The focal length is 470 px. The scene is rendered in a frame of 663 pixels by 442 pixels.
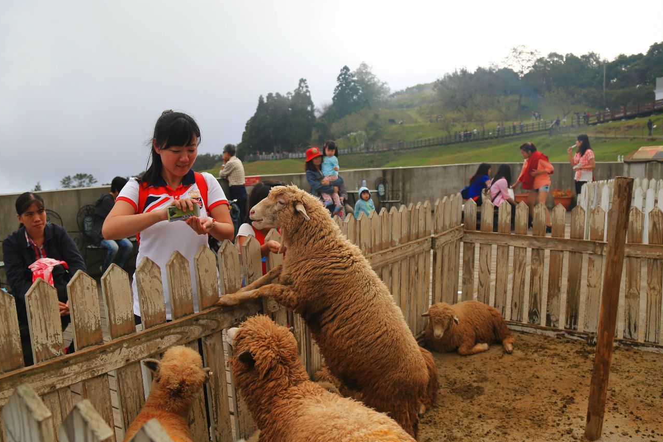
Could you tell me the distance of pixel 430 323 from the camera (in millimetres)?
5195

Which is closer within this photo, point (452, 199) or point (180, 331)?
point (180, 331)

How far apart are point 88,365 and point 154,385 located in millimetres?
361

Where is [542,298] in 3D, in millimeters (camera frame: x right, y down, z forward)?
(2573, 951, 5877)

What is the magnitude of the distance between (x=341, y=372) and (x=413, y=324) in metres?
2.36

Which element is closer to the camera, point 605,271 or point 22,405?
point 22,405

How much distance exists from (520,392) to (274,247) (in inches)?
110

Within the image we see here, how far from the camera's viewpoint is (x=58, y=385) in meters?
2.06

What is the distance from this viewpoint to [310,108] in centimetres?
4238

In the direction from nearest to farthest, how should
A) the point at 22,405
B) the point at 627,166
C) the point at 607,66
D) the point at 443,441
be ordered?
the point at 22,405 < the point at 443,441 < the point at 627,166 < the point at 607,66

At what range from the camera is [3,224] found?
7.46 m

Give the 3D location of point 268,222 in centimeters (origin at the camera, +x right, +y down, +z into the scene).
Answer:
(-44, 1, 326)

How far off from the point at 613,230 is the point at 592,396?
126 centimetres

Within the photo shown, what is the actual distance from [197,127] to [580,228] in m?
4.70

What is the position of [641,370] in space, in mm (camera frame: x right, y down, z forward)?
(3119, 1514, 4889)

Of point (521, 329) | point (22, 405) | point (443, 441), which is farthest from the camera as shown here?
point (521, 329)

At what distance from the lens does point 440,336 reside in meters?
5.06

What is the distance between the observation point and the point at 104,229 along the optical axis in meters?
2.47

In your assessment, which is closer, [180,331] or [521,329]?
[180,331]

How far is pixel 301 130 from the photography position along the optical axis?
127 ft

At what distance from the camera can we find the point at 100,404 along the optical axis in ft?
7.43

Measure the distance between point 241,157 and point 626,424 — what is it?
33.5 meters

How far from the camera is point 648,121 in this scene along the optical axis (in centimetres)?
3644
